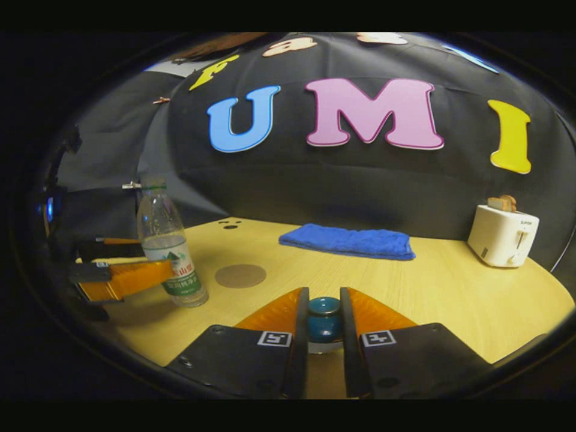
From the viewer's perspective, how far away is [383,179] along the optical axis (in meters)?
0.505

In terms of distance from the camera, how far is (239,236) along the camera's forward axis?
61.3 centimetres

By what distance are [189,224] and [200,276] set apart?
0.494 metres

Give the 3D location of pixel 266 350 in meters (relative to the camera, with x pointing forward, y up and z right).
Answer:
(0.059, -0.061, -0.012)

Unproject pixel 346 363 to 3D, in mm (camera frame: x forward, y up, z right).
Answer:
(53, -68, 20)

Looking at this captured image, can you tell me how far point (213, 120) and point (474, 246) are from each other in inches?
43.05

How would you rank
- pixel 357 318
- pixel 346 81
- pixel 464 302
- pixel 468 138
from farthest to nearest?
pixel 346 81 > pixel 468 138 > pixel 464 302 > pixel 357 318

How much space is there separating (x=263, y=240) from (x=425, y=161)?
0.549 m

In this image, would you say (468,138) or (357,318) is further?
(468,138)

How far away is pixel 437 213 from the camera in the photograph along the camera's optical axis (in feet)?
1.496

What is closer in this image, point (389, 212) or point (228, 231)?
point (389, 212)

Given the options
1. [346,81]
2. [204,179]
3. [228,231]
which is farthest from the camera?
[204,179]

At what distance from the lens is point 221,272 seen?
37.1 cm

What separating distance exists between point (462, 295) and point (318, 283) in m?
0.273

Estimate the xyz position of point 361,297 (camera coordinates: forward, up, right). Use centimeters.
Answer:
(11.6, -6.5, 4.9)

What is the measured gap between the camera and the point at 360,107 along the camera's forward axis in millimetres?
456

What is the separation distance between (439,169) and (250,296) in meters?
0.592

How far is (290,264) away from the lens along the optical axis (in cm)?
40.3

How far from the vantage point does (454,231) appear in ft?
1.452

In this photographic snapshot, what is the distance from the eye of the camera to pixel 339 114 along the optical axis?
19.45 inches

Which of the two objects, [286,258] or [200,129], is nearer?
[286,258]

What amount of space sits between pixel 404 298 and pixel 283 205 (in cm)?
53.8

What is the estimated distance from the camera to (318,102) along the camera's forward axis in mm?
510
